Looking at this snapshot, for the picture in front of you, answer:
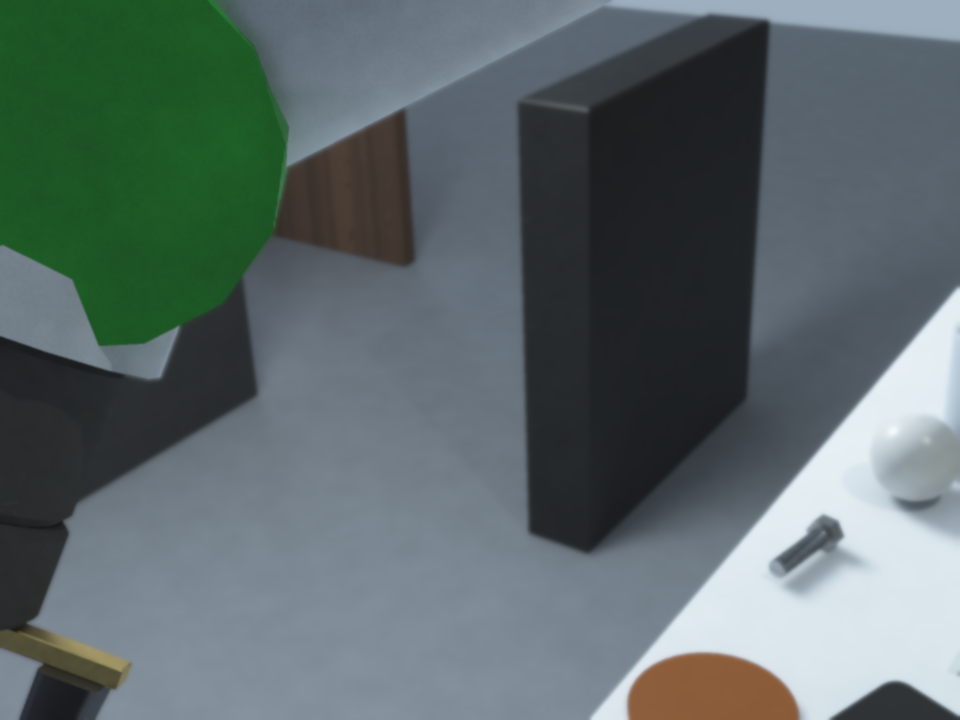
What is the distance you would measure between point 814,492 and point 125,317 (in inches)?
24.18

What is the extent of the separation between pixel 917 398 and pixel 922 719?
1.172 feet

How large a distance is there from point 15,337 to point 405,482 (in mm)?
1974

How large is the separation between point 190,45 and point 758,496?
199.8 centimetres

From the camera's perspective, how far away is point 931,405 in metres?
0.949

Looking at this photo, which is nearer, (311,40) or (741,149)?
(311,40)

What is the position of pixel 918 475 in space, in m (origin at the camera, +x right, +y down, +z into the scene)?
(0.271, 0.071, 0.808)

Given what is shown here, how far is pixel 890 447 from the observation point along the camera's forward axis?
32.14 inches

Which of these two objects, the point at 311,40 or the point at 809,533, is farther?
the point at 809,533

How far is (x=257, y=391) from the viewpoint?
2583 mm

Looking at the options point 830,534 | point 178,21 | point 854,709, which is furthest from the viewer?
point 830,534

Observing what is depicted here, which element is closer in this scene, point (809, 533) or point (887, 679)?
point (887, 679)

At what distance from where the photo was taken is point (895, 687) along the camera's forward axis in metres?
0.673

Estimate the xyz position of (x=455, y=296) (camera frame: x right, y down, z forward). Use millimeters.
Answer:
(-56, -145, 2988)

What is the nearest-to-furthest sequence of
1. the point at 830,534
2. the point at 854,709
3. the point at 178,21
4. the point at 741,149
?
1. the point at 178,21
2. the point at 854,709
3. the point at 830,534
4. the point at 741,149

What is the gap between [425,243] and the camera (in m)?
3.287

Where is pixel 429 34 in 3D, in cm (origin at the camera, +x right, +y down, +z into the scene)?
(-1.2, -7.5, 30.2)

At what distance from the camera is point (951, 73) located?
14.817 ft

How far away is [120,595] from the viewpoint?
202.3cm

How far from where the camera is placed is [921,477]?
80.9 centimetres

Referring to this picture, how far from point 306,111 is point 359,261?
9.494 feet

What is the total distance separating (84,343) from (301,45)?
94 mm

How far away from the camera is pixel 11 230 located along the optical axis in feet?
1.043
